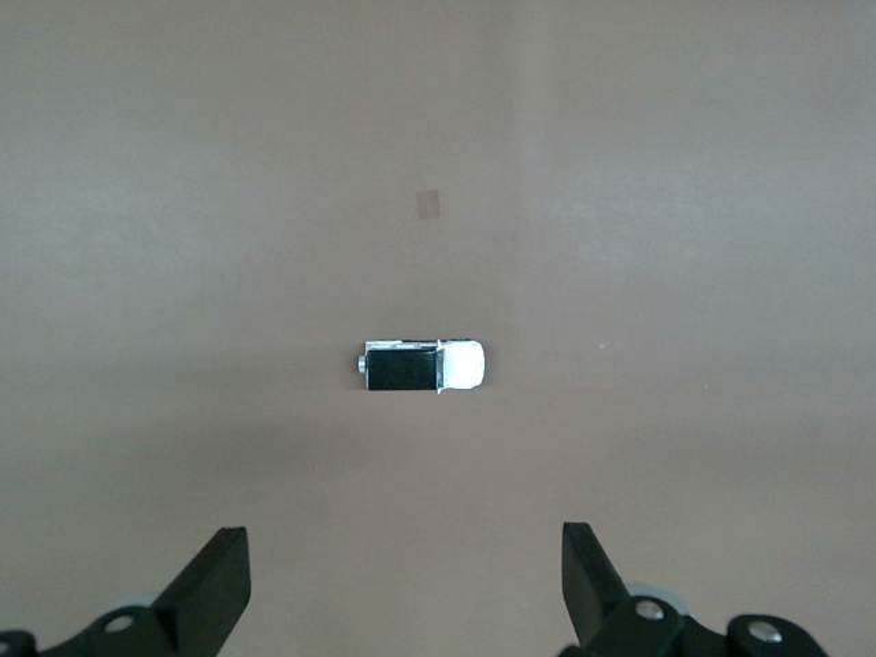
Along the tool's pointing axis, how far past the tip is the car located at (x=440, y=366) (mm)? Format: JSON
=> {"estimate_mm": 386}
